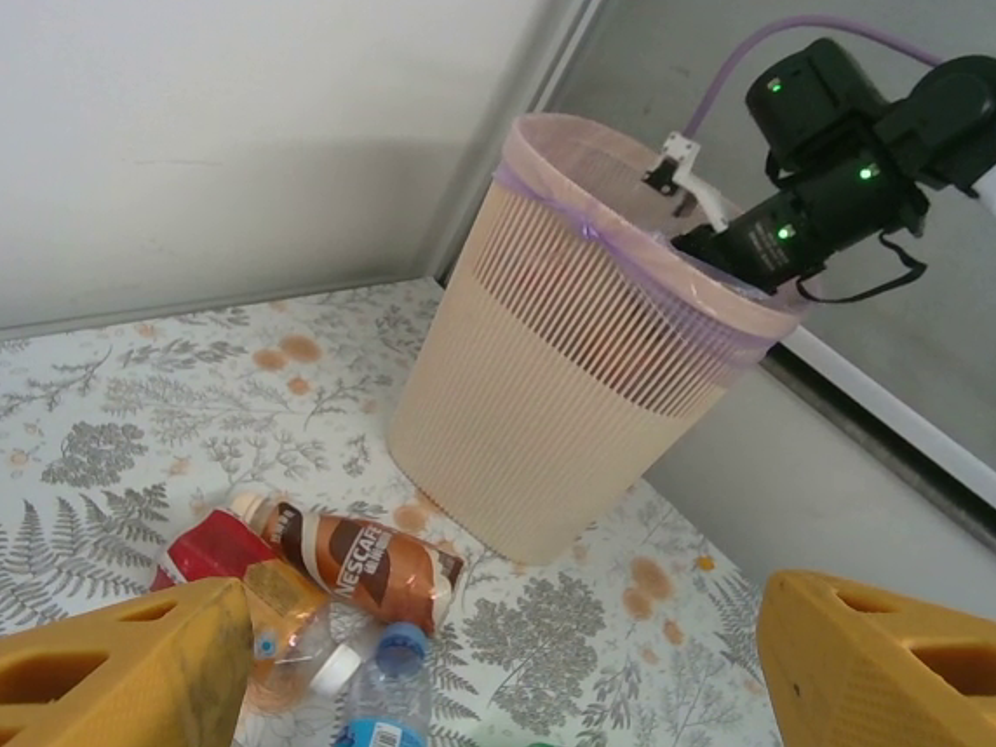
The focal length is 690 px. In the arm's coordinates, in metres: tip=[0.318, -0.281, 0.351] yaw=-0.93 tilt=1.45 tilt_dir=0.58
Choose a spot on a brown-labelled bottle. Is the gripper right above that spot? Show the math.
Brown-labelled bottle: pixel (368, 559)
Spot straight below the gripper: below the picture
Gap right in the picture: about 0.039 m
Gap up in the picture: about 0.241 m
Picture right, in the arm's axes = (cos(yaw), sin(yaw)) = (cos(-0.93), sin(-0.93)) = (0.598, -0.802)
Picture up, in the arm's axes = (-sin(yaw), cos(yaw)) = (0.802, 0.598)
Move = gap right * picture right + gap up * picture up = 0.039 * (0.598, -0.802) + 0.241 * (0.802, 0.598) = (0.217, 0.113) m
Target = tip + move = (0.318, -0.281) + (0.217, 0.113) = (0.535, -0.168) m
Distance to move = sqrt(0.217^2 + 0.113^2) = 0.245 m
Lined up (within 0.02 m)? 0.245 >= 0.02, so no
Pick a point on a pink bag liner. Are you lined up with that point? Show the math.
Pink bag liner: pixel (746, 342)
Spot straight below the gripper: below the picture
Gap right in the picture: about 0.204 m
Gap up in the picture: about 0.309 m
Picture right, in the arm's axes = (cos(yaw), sin(yaw)) = (cos(-0.93), sin(-0.93)) = (0.598, -0.802)
Picture up, in the arm's axes = (-sin(yaw), cos(yaw)) = (0.802, 0.598)
Move = gap right * picture right + gap up * picture up = 0.204 * (0.598, -0.802) + 0.309 * (0.802, 0.598) = (0.370, 0.021) m
Target = tip + move = (0.318, -0.281) + (0.370, 0.021) = (0.688, -0.260) m
Distance to move = sqrt(0.370^2 + 0.021^2) = 0.371 m
Lined up (within 0.02 m)? 0.371 >= 0.02, so no
